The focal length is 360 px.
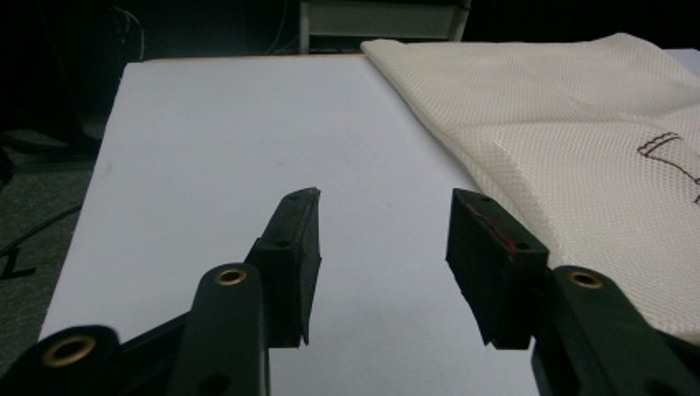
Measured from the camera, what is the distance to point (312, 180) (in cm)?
24.2

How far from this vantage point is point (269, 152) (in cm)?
26.0

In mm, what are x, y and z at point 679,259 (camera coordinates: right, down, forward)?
(200, 37, 216)

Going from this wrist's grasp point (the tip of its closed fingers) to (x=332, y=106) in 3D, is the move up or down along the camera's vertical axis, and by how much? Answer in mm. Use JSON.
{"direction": "up", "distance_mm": 88}

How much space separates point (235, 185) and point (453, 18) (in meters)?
1.692

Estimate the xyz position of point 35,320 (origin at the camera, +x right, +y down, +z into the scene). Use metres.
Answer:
(-0.669, 0.261, 0.757)

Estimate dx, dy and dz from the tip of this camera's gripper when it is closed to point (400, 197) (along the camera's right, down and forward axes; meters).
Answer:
(0.024, -0.008, 0.126)

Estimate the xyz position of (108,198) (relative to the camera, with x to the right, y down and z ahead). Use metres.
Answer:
(-0.145, 0.000, 0.214)

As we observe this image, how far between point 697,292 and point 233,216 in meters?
0.268

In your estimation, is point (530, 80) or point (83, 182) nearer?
point (530, 80)

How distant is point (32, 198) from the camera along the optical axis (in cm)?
99.7

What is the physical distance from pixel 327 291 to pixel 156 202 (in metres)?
0.119

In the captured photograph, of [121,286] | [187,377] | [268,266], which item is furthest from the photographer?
[121,286]

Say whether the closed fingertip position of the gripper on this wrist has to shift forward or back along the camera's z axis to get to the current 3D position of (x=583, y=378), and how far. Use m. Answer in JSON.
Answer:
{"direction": "back", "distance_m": 0.062}

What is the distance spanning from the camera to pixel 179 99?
300mm

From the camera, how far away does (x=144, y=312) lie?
0.538 feet

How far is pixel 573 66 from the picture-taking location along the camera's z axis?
17.08 inches

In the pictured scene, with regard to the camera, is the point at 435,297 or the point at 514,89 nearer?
the point at 435,297

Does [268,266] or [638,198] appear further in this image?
[638,198]

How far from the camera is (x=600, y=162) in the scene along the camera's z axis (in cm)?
27.5

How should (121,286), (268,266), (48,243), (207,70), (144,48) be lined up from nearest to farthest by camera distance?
(268,266), (121,286), (207,70), (48,243), (144,48)

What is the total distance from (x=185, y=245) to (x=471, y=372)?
15.6cm

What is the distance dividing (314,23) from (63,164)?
3.419 ft

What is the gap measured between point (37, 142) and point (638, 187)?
1501 mm

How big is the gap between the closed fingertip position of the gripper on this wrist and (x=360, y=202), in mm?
118

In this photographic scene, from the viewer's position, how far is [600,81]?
41.1 centimetres

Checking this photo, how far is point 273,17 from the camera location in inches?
57.57
